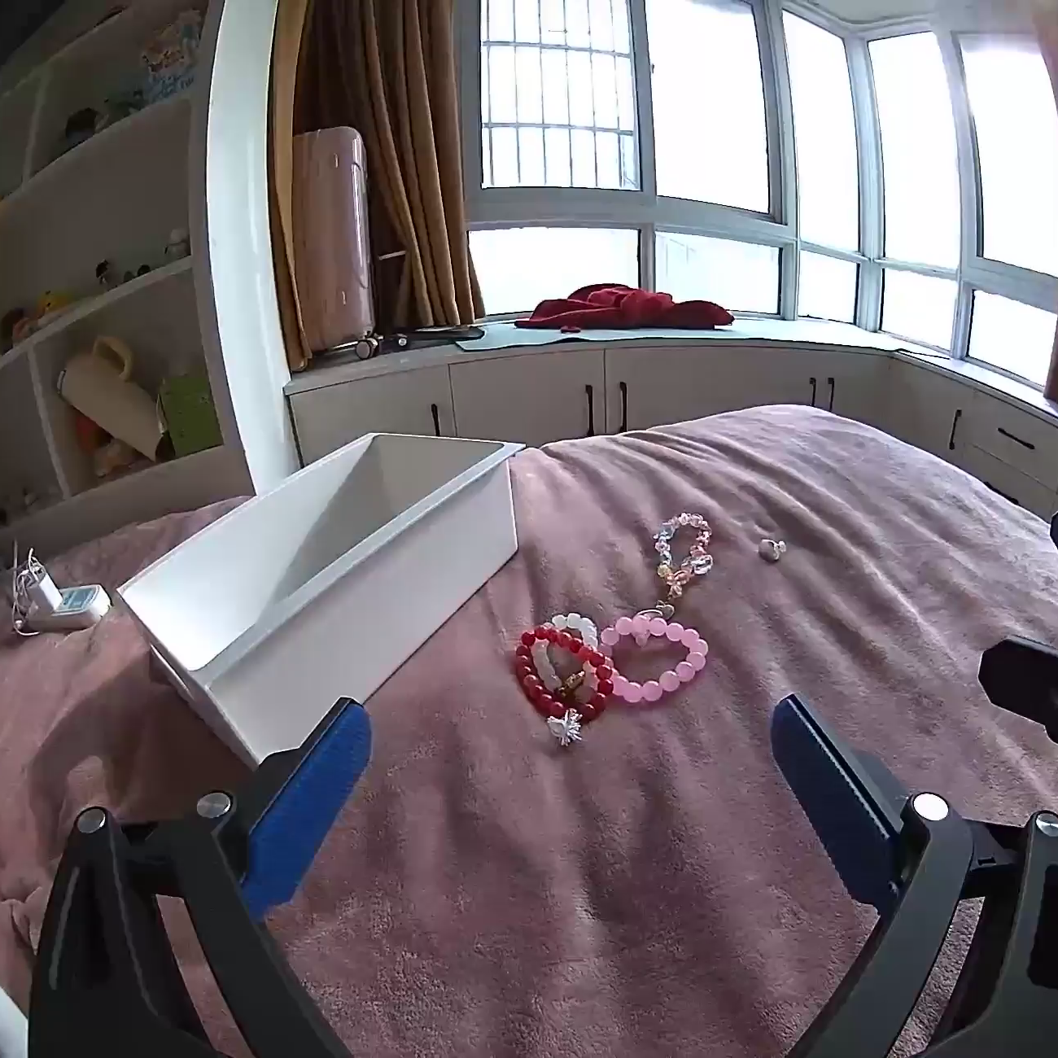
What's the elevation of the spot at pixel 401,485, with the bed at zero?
approx. 5.1 centimeters
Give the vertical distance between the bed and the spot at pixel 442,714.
approx. 0.0 centimeters
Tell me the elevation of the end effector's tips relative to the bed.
approx. 11.8 centimeters
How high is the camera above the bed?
approx. 21.6 centimeters
